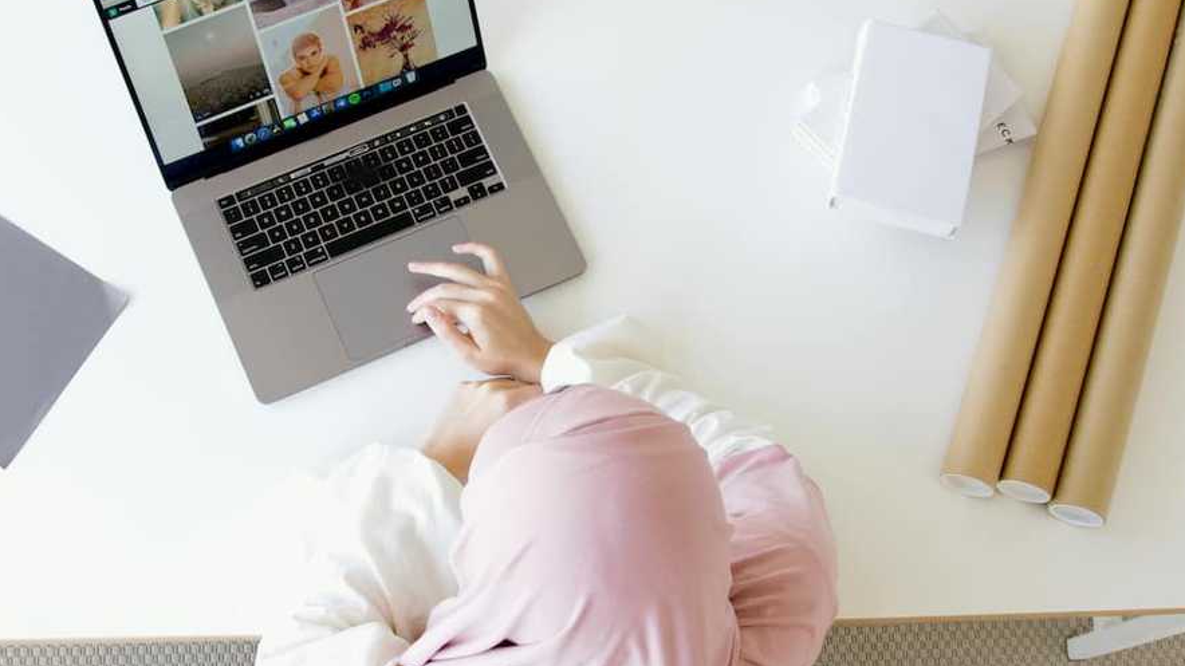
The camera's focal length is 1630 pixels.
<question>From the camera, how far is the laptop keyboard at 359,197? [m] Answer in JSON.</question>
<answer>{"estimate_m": 1.69}</answer>
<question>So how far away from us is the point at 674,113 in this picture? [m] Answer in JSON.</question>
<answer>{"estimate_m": 1.74}</answer>
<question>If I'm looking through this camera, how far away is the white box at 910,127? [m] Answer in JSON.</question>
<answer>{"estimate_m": 1.62}</answer>
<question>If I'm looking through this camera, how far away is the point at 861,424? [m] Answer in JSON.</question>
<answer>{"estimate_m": 1.63}</answer>
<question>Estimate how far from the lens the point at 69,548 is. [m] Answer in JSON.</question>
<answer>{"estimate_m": 1.61}</answer>
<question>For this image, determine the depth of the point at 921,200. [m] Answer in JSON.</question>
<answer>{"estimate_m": 1.62}</answer>
